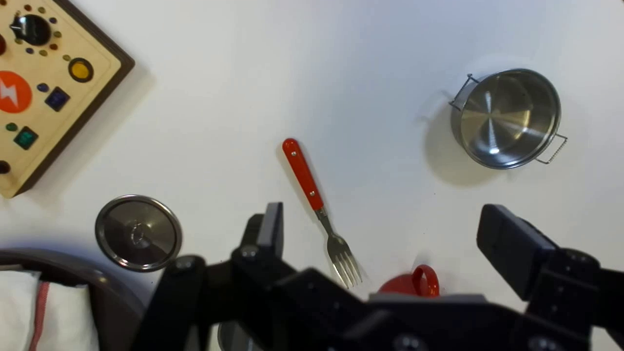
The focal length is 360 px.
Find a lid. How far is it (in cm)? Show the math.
Location: (137, 224)
Opposite edges: (96, 219), (179, 246)
Size in the image = sqrt((179 - 96)^2 + (246 - 219)^2) = 87 px
True size: about 9.8 cm
Depth = focal length * true size / size in the image = 360 * 9.8 / 87 = 40.6 cm
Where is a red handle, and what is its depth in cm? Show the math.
Location: (291, 147)
Opposite edges: (287, 139), (319, 209)
Size in the image = sqrt((319 - 287)^2 + (209 - 139)^2) = 77 px
True size: about 8.7 cm
Depth = focal length * true size / size in the image = 360 * 8.7 / 77 = 40.7 cm
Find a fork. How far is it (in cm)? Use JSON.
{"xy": [339, 251], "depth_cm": 42.3}
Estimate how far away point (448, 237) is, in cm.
42.6
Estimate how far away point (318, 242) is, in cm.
42.6
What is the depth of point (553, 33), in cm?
36.2
